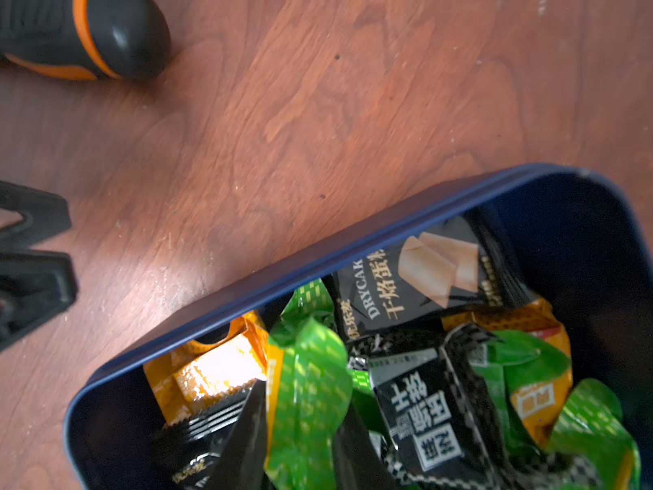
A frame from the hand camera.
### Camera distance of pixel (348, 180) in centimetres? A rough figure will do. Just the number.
13

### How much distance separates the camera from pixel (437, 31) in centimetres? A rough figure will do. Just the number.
13

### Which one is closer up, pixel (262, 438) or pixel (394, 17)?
pixel (262, 438)

